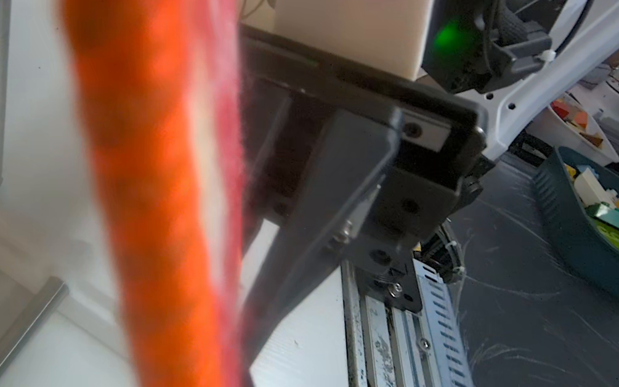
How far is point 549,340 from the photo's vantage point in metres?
0.578

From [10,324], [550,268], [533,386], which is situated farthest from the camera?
[550,268]

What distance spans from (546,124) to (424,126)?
0.878 metres

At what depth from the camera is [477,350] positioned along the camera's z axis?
1.635 ft

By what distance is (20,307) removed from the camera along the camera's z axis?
26.2cm

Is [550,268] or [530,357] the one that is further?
[550,268]

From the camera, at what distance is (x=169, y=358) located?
0.065m

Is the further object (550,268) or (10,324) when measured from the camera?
(550,268)

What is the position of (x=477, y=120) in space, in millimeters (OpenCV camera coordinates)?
(55, -25, 159)

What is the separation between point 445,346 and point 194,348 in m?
0.450

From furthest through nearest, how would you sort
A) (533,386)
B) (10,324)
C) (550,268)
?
1. (550,268)
2. (533,386)
3. (10,324)

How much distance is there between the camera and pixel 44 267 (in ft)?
0.828

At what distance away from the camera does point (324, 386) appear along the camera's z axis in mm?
375

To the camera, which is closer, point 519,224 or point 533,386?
point 533,386

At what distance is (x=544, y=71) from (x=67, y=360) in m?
0.423

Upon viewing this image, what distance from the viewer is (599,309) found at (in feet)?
2.233

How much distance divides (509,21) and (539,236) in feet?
1.829

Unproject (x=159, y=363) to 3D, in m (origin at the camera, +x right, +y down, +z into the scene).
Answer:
(-0.024, 0.025, 0.066)

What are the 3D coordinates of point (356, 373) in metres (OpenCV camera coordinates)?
(0.034, 0.142, 0.399)

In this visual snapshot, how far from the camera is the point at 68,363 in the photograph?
264 mm

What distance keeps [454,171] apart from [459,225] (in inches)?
19.21

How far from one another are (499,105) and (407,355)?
228 mm

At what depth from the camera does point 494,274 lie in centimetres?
60.3
